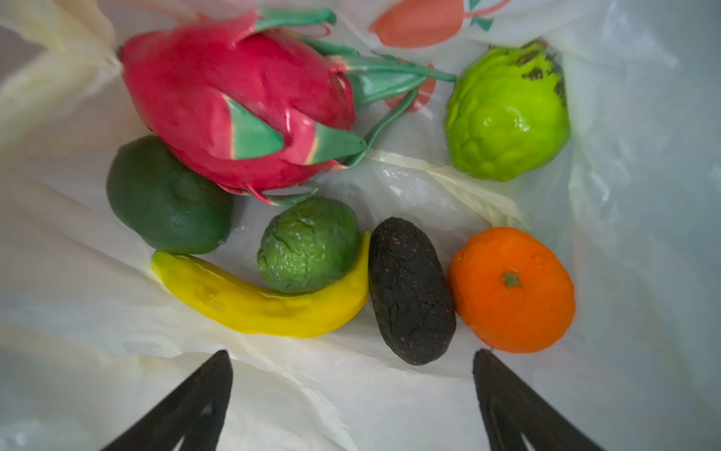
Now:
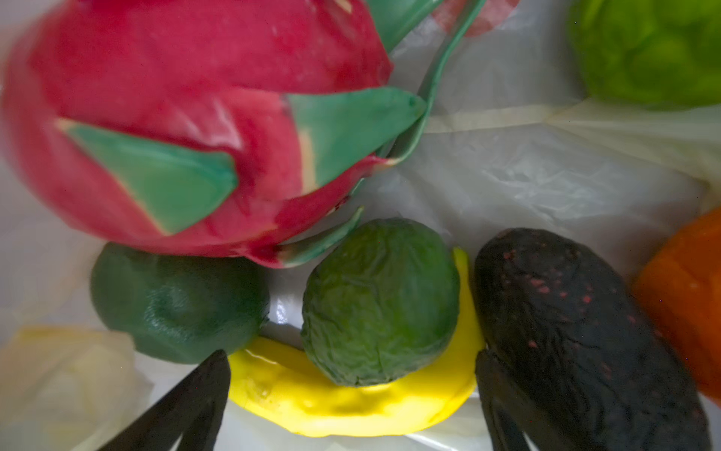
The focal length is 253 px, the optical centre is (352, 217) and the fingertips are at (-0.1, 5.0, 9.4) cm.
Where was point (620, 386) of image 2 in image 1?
[419, 291]
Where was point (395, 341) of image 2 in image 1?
[318, 255]
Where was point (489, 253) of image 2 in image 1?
[379, 226]
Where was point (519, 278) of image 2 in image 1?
[388, 237]
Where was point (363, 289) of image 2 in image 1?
[307, 226]
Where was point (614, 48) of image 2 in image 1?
[457, 141]
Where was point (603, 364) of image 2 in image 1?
[414, 281]
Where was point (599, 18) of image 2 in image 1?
[453, 125]
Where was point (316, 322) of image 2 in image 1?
[273, 242]
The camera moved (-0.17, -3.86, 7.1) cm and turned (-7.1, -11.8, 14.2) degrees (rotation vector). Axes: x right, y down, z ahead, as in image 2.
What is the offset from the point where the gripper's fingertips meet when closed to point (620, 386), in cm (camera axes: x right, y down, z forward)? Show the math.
Match in image 1: (419, 291)
Lens distortion: small
Without the rotation = (419, 291) rotated by (7.1, 11.8, -14.2) degrees = (490, 237)
Parallax in y = 237 - 386 = -149 px
Pixels from centre = 237 - 217 = 20 px
Depth = (focal length * move down - pixels from centre * move ahead) / parallax = (253 * (-3.86) - 20 * 7.1) / (-149) = (-976.58 - 142) / (-149) = -1118.58 / (-149) = 7.5 cm
Right of the camera: about 8.0 cm
Down from the camera: about 4.7 cm
Offset = (right, down, depth) - fingertips = (8.0, 4.7, 7.5) - (-0.1, 5.0, 9.4) = (8.1, -0.3, -1.9) cm
Between the fingers? no
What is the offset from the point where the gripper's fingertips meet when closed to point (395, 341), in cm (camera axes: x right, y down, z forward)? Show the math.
Match in image 1: (318, 255)
Lens distortion: small
Without the rotation = (318, 255) rotated by (7.1, 11.8, -14.2) degrees = (376, 224)
Parallax in y = 224 - 341 = -117 px
Pixels from centre = 224 - 217 = 7 px
Depth = (focal length * move down - pixels from centre * move ahead) / parallax = (253 * (-3.86) - 7 * 7.1) / (-117) = (-976.58 - 49.7) / (-117) = -1026.28 / (-117) = 8.8 cm
Right of the camera: about 1.5 cm
Down from the camera: about 4.0 cm
Offset = (right, down, depth) - fingertips = (1.5, 4.0, 8.8) - (-0.1, 5.0, 9.4) = (1.6, -1.0, -0.6) cm
Between the fingers? maybe
